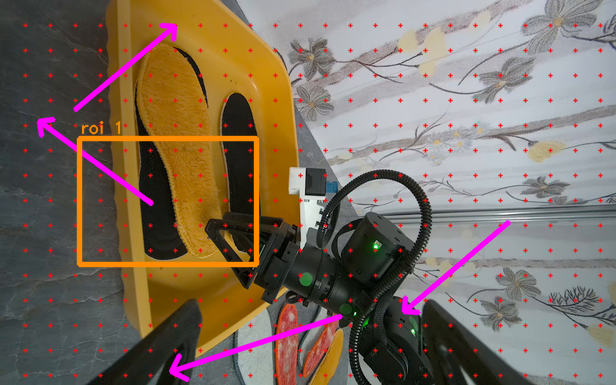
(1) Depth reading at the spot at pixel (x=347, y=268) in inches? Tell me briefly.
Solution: 9.6 in from the camera.
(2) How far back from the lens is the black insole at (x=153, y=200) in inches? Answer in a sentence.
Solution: Its depth is about 8.8 in.
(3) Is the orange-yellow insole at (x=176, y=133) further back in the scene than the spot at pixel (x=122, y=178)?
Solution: yes
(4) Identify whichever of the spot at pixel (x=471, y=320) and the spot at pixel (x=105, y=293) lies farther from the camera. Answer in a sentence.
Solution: The spot at pixel (x=471, y=320) is deeper.
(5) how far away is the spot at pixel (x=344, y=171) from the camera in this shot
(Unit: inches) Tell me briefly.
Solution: Roughly 30.5 in from the viewpoint.
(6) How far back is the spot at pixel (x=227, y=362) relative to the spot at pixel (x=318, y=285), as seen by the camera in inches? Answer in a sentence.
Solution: I'd say 2.6 in.
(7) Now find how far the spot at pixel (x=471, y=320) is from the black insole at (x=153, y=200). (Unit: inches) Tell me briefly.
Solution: 35.9 in or so.
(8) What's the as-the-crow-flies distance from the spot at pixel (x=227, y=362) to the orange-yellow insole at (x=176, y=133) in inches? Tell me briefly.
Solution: Straight line: 11.7 in.
